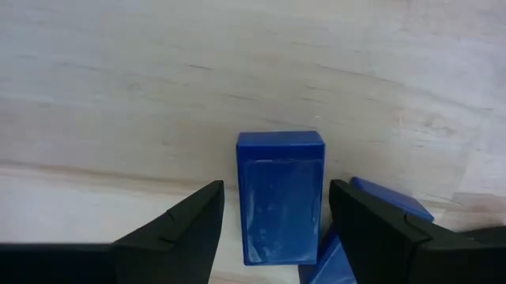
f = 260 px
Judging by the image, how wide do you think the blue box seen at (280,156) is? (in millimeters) around 33 millimeters
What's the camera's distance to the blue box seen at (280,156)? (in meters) around 0.096 meters
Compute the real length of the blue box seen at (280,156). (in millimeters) around 60 millimeters
